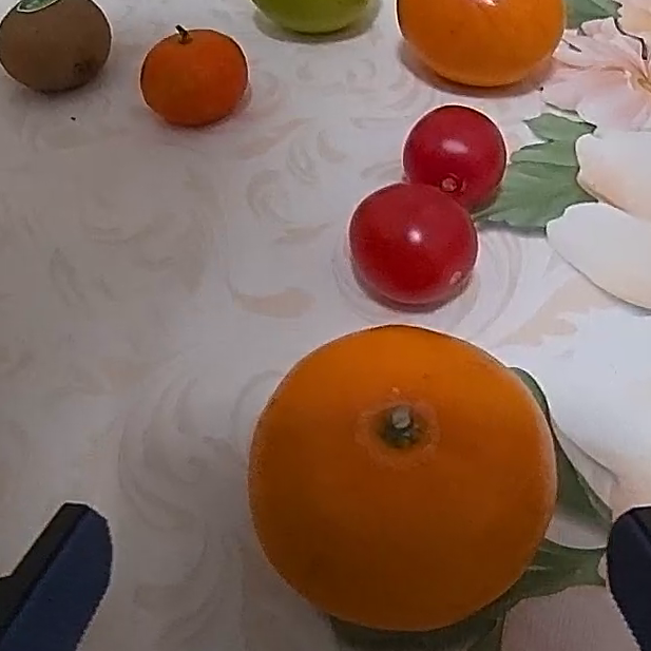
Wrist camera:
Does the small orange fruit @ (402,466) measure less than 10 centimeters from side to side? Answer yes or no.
Yes.
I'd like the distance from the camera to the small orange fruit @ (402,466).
Depth: 9.8 centimeters.
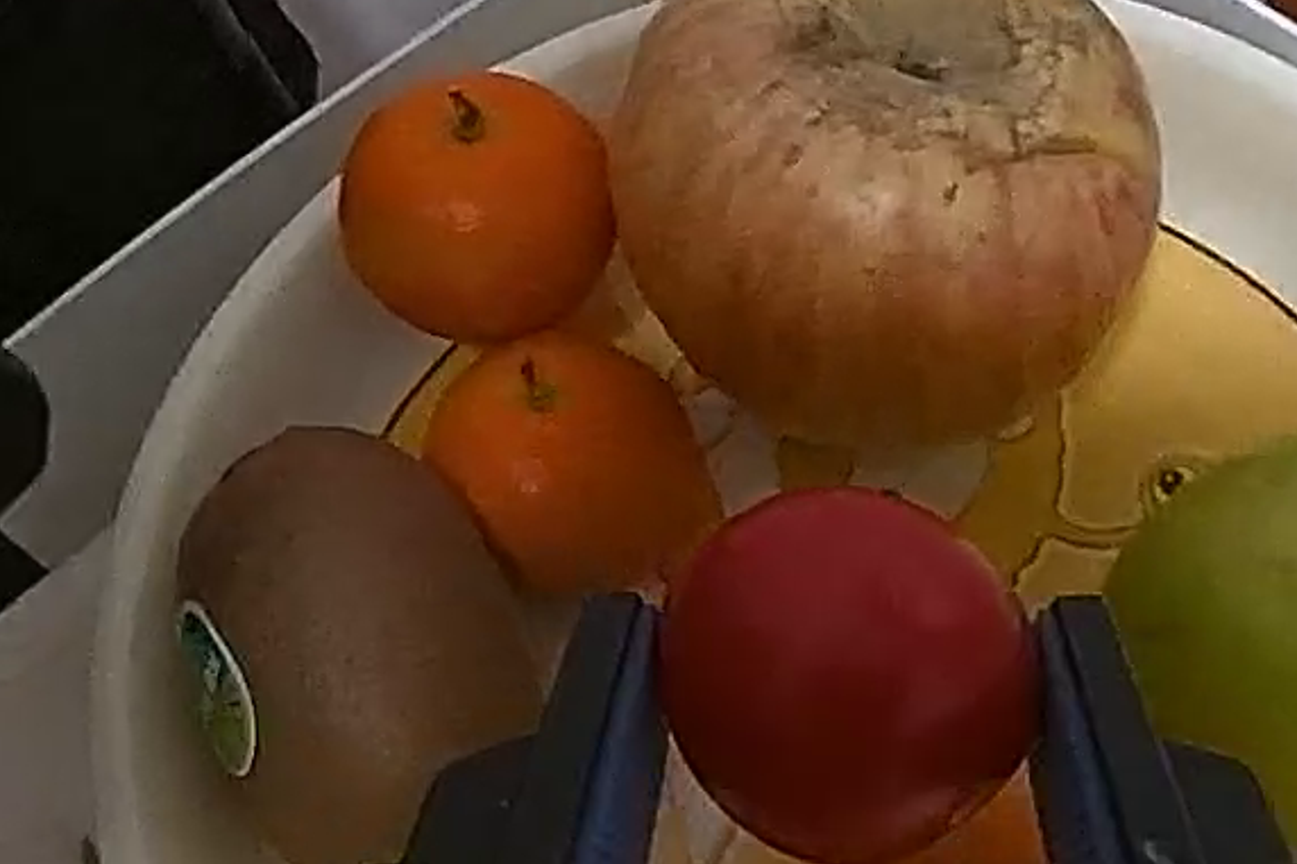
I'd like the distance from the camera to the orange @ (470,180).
Depth: 17.5 centimeters.
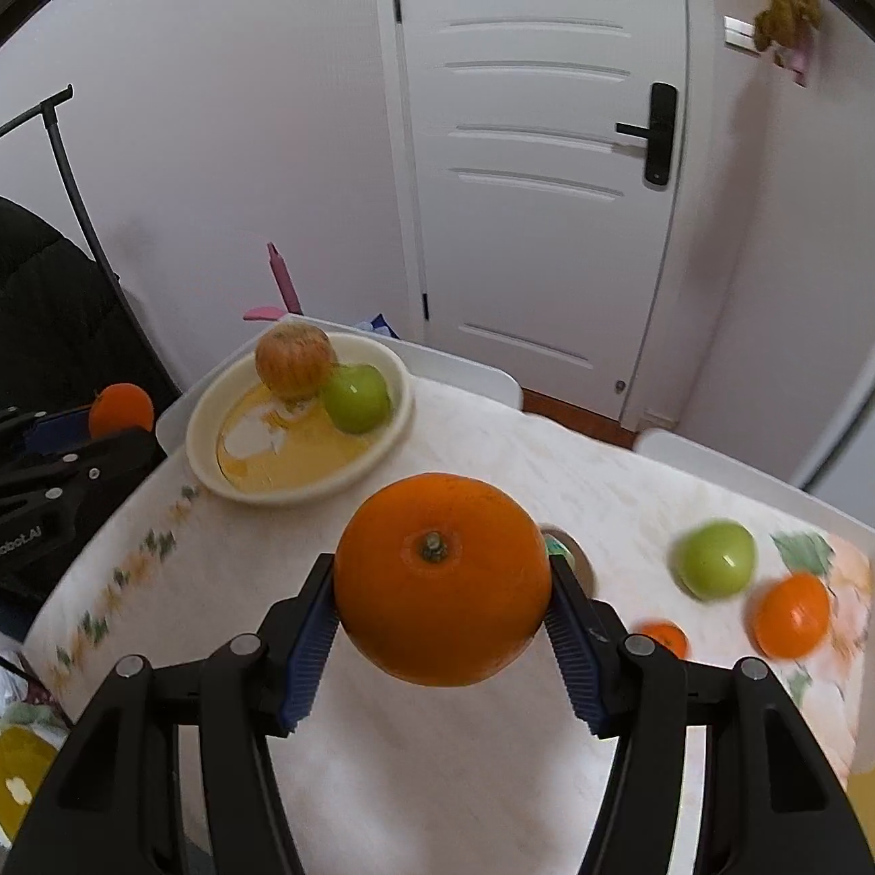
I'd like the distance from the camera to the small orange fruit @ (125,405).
Depth: 15.5 centimeters.
